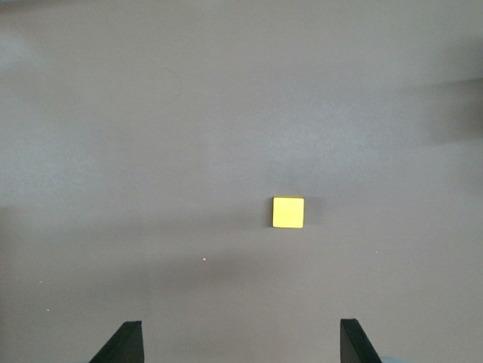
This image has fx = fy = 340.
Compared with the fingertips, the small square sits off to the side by 5 centimetres right.
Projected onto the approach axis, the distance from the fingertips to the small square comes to 39 centimetres.
